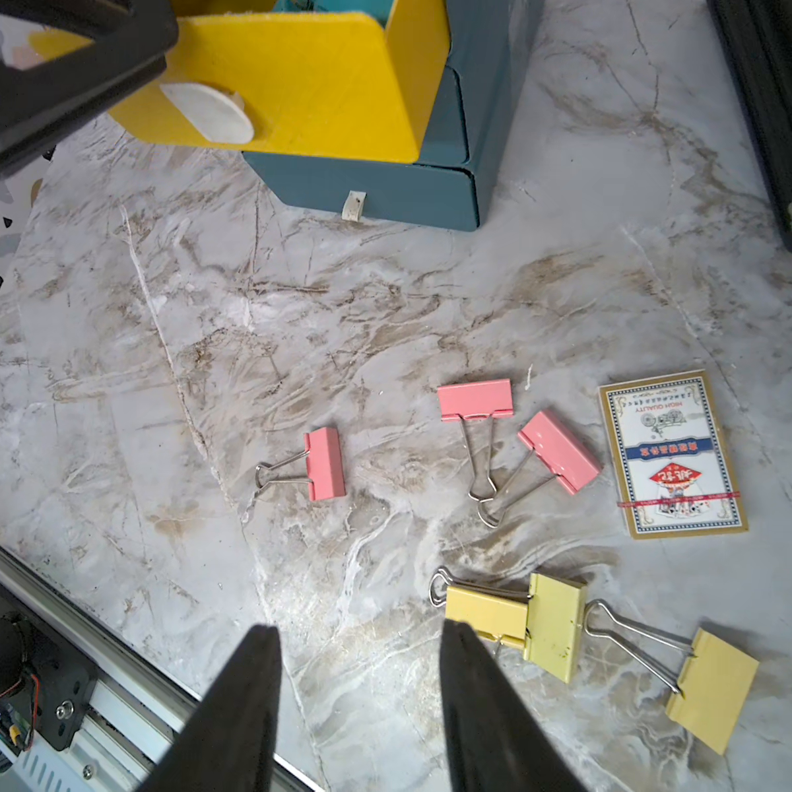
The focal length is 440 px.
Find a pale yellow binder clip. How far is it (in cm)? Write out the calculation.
Location: (531, 620)
Edge pixels: (430, 599), (580, 635)
Apparent size = sqrt((580 - 430)^2 + (635 - 599)^2) = 154 px
Actual size: about 9.4 cm
Distance = focal length * actual size / apparent size = 440 * 9.4 / 154 = 26.9 cm
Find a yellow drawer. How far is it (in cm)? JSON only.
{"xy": [333, 80], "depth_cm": 16.0}
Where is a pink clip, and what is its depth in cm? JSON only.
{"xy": [566, 457], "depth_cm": 28.7}
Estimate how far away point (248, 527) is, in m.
0.371
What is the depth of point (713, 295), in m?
0.288
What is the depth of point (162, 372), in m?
0.433
